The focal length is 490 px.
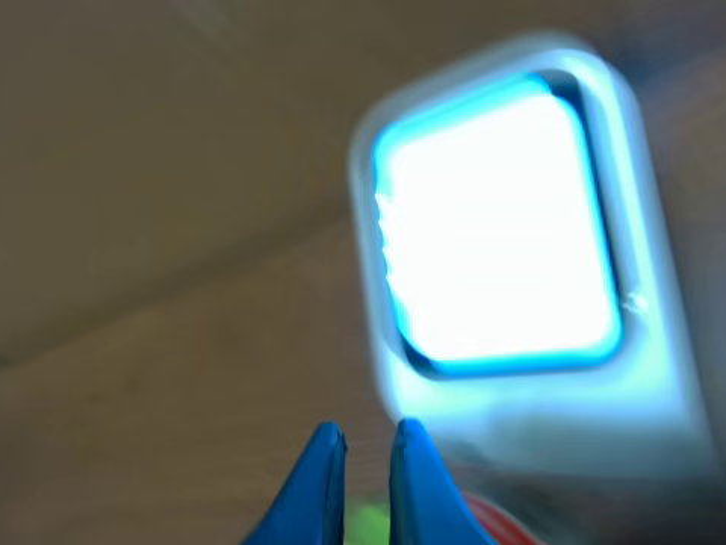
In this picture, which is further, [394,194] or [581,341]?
[394,194]

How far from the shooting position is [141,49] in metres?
0.230

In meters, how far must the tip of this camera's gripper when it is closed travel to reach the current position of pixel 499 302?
0.076

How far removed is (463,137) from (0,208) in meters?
0.345

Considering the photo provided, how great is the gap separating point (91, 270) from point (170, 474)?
194 mm

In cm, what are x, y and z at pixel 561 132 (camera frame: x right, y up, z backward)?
(5.9, 4.1, -14.5)

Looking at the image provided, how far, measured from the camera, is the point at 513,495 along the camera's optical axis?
188mm

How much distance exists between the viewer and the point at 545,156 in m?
0.147

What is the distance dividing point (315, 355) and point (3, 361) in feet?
1.904

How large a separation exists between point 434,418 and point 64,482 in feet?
1.366

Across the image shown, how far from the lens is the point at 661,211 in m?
0.199

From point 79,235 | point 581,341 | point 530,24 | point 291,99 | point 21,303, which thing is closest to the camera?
point 581,341

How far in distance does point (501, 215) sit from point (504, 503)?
0.112 meters

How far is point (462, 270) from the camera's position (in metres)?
0.161

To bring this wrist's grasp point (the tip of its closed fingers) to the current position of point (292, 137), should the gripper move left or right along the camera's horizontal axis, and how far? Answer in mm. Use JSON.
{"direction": "left", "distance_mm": 38}

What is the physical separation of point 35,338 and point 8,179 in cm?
32.6

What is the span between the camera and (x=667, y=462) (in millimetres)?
165

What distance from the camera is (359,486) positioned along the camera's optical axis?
238 millimetres

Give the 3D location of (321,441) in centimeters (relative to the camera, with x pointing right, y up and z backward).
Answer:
(-0.7, -2.8, -8.3)

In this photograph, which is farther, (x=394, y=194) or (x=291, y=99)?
(x=291, y=99)

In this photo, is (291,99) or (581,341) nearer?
(581,341)

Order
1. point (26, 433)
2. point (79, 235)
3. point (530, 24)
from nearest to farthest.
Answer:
point (530, 24)
point (79, 235)
point (26, 433)

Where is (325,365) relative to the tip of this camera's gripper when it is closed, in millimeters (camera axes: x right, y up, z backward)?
(-20, -20, -190)

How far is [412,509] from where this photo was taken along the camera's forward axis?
2.37 inches

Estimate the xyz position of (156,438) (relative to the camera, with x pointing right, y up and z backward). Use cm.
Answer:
(-15.5, -12.4, -36.6)

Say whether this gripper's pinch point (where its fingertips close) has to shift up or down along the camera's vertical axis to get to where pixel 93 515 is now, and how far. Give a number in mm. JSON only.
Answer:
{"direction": "down", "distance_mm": 156}

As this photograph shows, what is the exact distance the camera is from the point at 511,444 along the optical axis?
0.611 ft
